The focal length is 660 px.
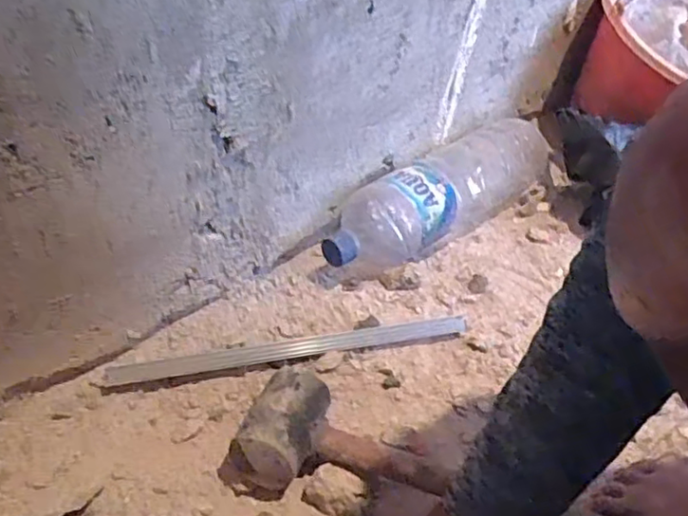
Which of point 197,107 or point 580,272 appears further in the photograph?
point 197,107

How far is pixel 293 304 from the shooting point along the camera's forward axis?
0.641m

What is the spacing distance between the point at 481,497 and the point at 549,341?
93 millimetres

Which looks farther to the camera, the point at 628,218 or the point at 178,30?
the point at 178,30

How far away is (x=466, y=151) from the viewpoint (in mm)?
738

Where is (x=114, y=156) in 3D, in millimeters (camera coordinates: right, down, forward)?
(-156, -70, 445)

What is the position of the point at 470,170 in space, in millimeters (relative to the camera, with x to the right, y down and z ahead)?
(139, -97, 724)

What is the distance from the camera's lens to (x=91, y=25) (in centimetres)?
38.3

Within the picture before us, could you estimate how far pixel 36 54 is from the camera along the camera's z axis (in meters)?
0.368

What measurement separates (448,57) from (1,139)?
1.497 ft

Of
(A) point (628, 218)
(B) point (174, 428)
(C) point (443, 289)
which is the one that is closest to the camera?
(A) point (628, 218)

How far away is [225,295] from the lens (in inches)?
24.20

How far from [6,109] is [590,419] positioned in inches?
14.51

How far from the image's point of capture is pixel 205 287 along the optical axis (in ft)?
1.948

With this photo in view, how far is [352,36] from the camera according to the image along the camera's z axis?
0.555 m

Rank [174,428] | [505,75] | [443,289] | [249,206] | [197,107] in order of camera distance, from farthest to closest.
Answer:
[505,75] → [443,289] → [249,206] → [174,428] → [197,107]

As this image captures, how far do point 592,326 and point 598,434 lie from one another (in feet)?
0.191

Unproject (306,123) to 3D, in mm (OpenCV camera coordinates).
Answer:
(-34, -118, 578)

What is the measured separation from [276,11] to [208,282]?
0.243m

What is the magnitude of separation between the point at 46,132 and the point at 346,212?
0.337 meters

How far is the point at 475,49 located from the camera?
71.1 centimetres

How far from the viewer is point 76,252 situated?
0.464 meters
